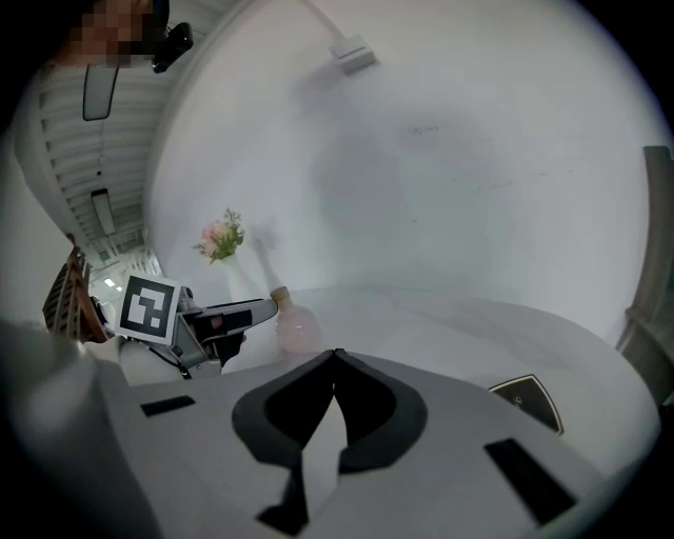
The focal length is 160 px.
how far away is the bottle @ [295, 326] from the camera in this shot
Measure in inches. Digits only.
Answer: 9.6
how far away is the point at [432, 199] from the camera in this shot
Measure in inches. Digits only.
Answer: 11.5
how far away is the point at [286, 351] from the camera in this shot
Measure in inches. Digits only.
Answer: 10.0
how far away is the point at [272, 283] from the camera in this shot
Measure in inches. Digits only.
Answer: 23.2
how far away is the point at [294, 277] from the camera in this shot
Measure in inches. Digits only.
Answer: 20.8
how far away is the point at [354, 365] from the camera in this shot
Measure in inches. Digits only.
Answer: 3.4
